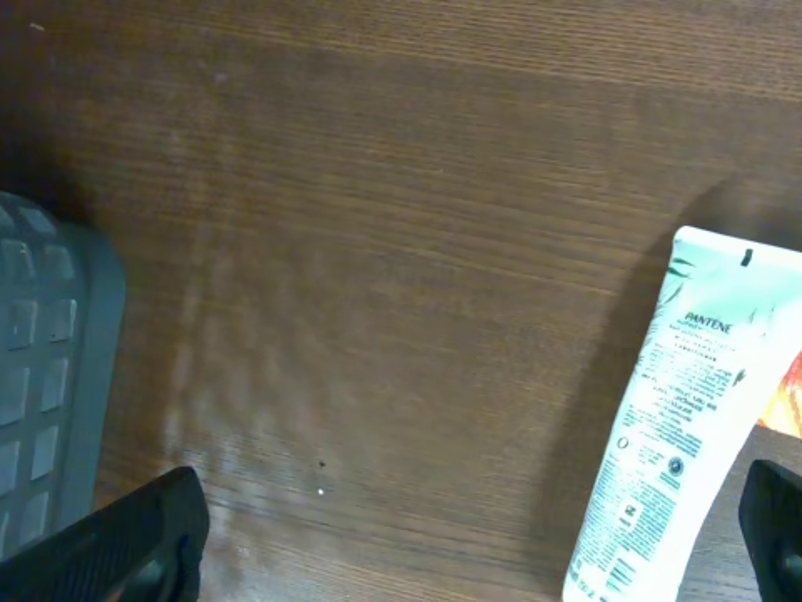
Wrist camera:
fingertip-to-white Pantene tube at [749, 291] lateral offset (mm): right: 116
jaw tips to the white Pantene tube at [749, 291] forward along the approach axis (mm): 138
